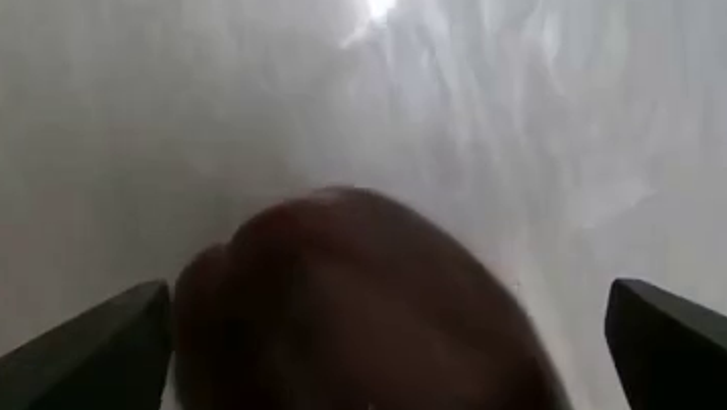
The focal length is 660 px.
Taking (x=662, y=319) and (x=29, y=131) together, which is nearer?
(x=662, y=319)

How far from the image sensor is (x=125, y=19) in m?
0.14

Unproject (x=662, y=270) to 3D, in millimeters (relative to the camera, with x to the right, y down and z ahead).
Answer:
(77, 17, 176)

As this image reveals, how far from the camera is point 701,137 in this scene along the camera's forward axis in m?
0.17

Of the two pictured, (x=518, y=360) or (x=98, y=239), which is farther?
(x=98, y=239)

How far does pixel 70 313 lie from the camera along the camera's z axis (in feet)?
0.50

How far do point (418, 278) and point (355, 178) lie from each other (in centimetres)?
4.7

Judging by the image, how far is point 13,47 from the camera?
0.466ft

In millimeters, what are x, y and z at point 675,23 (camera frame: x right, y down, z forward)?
(76, -45, 166)

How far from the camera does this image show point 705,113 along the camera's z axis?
0.17 meters

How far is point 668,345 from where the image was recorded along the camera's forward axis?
0.09 metres

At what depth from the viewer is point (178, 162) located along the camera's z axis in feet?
0.50

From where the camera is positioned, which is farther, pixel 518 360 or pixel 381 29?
pixel 381 29

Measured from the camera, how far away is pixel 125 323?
87 mm

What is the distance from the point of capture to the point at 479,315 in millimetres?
118

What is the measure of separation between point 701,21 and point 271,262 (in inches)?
4.90

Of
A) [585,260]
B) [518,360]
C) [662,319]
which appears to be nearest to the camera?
[662,319]

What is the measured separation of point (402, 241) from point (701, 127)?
0.10m

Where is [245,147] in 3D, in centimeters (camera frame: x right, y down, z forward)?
(-2.8, -1.3, 15.4)

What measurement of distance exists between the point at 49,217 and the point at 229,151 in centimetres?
4.4

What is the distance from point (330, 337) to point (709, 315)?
0.06 m

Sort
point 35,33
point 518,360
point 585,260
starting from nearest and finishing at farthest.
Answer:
point 518,360 → point 35,33 → point 585,260

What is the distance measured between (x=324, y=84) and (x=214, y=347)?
67mm
